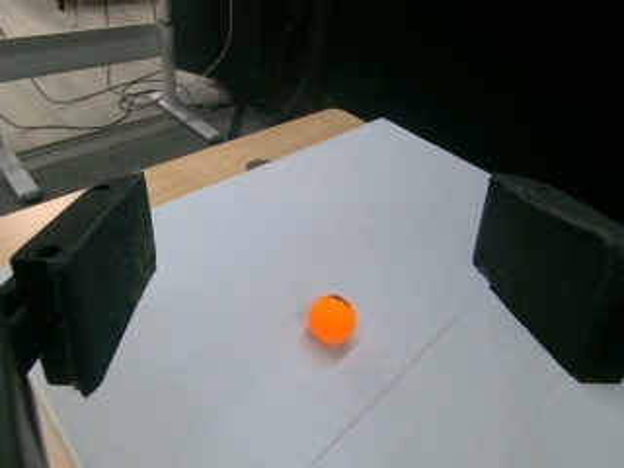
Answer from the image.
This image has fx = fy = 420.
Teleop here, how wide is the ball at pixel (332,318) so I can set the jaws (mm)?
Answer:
About 38 mm.
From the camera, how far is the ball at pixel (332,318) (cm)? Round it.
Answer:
34 cm.
